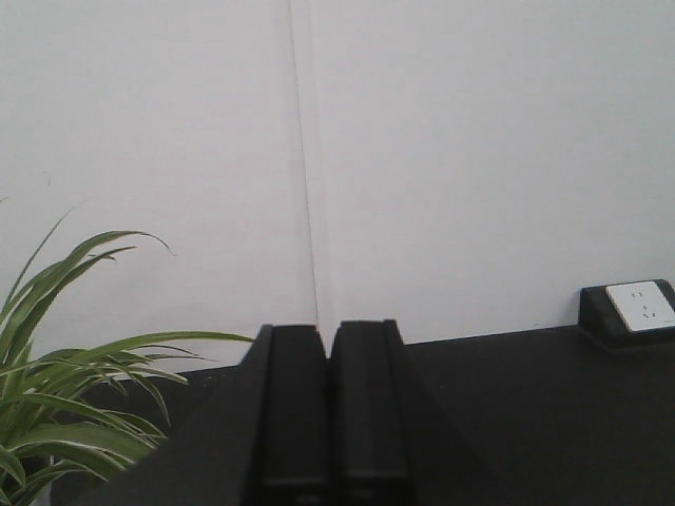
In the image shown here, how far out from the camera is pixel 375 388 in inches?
3.64

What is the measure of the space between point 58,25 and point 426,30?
1.634ft

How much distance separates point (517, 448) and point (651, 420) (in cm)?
18.5

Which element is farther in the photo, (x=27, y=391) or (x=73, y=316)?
(x=73, y=316)

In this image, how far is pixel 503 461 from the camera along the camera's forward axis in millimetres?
611

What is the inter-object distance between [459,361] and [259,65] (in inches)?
21.29

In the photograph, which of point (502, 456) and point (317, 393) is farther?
point (502, 456)

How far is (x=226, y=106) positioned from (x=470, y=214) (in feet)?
1.353

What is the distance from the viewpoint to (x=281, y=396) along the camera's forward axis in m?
0.094

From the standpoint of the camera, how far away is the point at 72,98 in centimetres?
71.0

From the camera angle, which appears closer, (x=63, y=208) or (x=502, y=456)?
(x=502, y=456)

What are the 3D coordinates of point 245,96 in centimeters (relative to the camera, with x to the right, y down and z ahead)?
(-11.3, -19.2, 73.4)

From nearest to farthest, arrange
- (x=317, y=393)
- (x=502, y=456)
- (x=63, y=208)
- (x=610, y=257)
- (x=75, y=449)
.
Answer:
(x=317, y=393) < (x=75, y=449) < (x=502, y=456) < (x=63, y=208) < (x=610, y=257)

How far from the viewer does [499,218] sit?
83.4 cm

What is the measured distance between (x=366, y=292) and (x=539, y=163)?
1.117 ft

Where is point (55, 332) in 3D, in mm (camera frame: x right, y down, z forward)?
(-417, 157, 804)

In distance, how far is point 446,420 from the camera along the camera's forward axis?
0.086 meters

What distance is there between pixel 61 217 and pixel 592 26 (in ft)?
2.704

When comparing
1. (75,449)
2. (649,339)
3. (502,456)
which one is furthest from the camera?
(649,339)

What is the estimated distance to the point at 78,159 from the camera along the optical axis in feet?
2.407

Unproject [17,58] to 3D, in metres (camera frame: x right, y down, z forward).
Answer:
(-0.408, -0.230, 0.689)

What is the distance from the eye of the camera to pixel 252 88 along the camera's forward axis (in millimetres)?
732

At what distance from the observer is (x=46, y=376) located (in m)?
0.428
